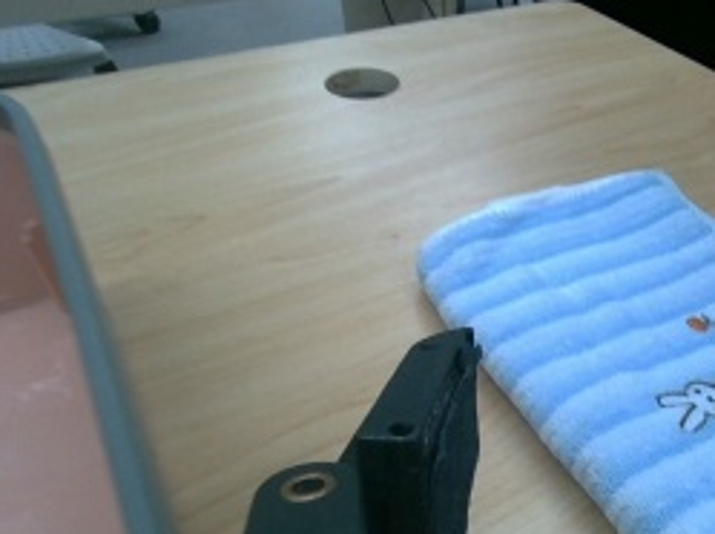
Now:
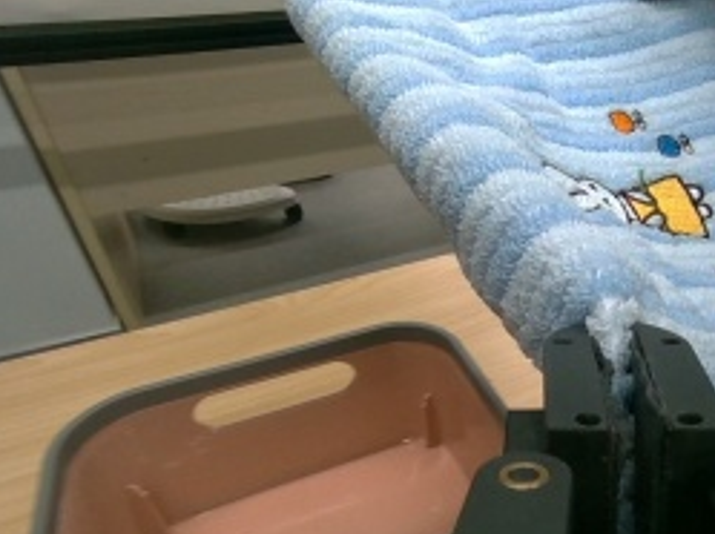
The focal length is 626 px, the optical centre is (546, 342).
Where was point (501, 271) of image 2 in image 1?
moved
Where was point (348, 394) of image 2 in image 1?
out of view
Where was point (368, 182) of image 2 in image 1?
[205, 38]
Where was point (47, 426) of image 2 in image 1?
out of view
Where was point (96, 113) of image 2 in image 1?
out of view
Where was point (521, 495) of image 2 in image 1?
on the gripper
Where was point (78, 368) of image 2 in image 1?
out of view
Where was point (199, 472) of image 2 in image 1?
out of view
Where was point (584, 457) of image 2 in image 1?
on the gripper
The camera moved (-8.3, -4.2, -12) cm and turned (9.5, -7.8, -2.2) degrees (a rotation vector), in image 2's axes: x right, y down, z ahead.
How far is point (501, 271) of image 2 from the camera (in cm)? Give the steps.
In image 1: it moved, so can't triangulate
Depth ≈ 12.8 cm
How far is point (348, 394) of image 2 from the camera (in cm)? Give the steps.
In image 1: out of view, so can't triangulate
Depth ≈ 36.2 cm
